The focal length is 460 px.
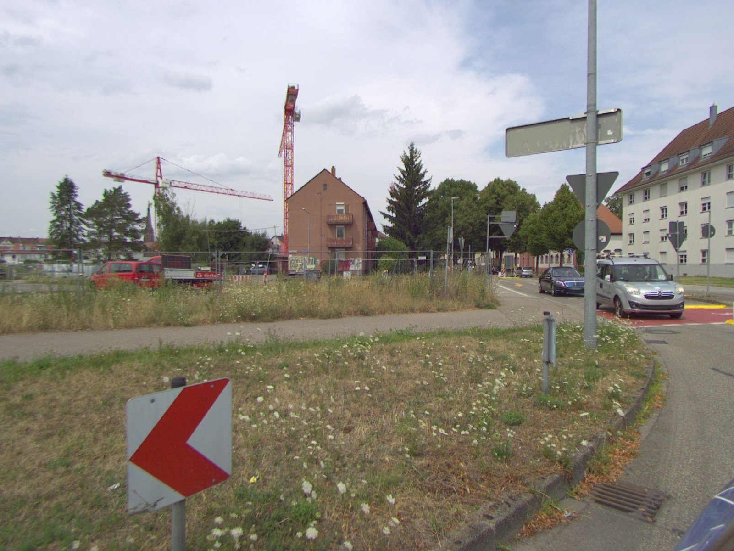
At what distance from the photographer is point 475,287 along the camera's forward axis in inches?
667

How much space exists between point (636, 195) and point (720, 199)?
16719 mm

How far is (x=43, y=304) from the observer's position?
11026mm

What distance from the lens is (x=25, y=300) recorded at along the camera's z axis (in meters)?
10.8

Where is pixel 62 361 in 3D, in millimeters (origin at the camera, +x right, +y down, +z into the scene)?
(-4844, 1309, 7220)

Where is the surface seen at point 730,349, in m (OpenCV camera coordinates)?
(6.77, 1.32, 8.55)

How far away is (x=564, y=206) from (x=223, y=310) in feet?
171

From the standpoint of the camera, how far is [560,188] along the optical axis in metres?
56.8

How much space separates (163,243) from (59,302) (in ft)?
194

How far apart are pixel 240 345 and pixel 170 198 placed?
68571mm

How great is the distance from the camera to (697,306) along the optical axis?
1638 cm

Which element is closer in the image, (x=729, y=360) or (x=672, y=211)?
(x=729, y=360)

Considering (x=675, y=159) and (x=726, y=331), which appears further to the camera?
(x=675, y=159)

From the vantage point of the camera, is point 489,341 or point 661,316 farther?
point 661,316

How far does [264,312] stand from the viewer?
1284 centimetres

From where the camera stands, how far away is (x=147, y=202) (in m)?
64.8

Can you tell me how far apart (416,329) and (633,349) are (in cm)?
406

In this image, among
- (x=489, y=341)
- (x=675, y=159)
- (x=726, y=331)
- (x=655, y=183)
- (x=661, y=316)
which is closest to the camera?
(x=489, y=341)

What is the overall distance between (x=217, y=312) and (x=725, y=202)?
2099 inches

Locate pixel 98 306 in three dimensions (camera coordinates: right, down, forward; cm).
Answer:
(-685, 75, 1159)

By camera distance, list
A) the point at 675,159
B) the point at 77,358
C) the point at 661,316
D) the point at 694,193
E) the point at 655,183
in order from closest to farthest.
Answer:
the point at 77,358
the point at 661,316
the point at 694,193
the point at 675,159
the point at 655,183

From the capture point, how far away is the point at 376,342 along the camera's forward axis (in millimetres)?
8677

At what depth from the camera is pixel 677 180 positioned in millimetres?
53781
